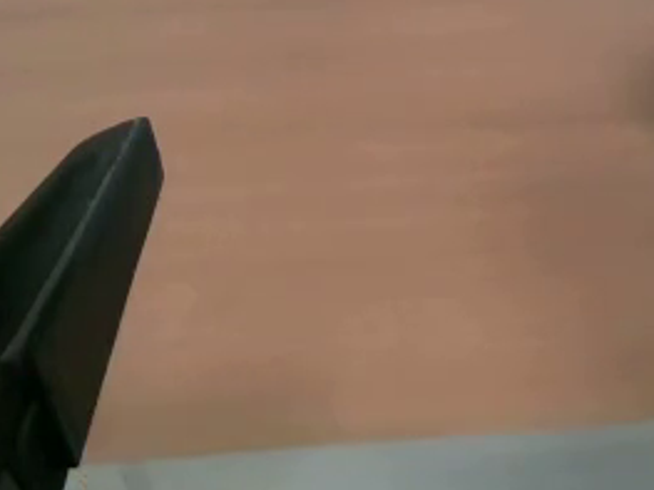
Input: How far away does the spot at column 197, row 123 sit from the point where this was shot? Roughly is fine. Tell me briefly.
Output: Along the camera's viewing axis, the spot at column 197, row 123 is 57cm out.
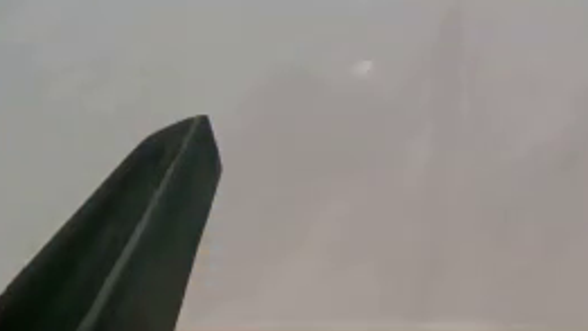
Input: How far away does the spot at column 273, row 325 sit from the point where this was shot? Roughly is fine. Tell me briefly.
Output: Along the camera's viewing axis, the spot at column 273, row 325 is 75cm out.
